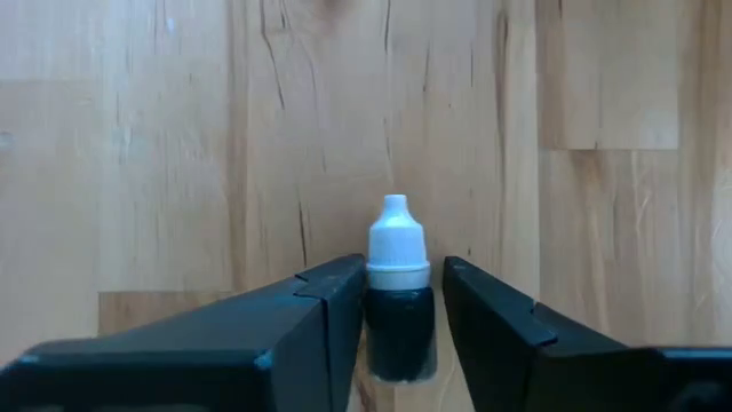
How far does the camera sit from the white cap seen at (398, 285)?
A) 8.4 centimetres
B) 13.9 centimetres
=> A
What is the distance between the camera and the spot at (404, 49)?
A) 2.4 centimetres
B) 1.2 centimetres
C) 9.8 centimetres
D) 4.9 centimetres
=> C
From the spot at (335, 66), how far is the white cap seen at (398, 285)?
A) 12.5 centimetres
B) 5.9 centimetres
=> B
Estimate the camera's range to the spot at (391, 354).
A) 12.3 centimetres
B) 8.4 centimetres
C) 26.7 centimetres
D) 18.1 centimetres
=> B
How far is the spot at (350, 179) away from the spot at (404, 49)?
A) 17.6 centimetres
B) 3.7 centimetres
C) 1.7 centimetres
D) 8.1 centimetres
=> B
